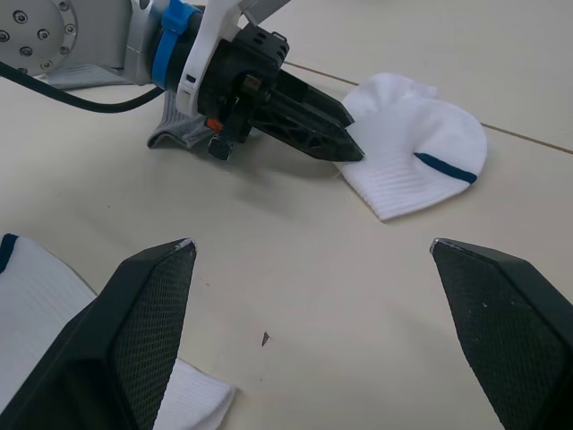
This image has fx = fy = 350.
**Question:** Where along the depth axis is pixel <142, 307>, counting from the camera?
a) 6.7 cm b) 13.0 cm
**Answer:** a

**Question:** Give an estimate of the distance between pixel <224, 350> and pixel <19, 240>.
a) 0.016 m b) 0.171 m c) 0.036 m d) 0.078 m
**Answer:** b

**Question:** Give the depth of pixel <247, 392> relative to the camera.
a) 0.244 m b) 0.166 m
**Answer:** b

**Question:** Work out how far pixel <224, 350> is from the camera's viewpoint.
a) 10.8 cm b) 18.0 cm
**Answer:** b

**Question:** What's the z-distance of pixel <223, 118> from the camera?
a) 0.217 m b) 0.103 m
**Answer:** a

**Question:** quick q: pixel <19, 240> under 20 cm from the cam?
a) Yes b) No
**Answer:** b

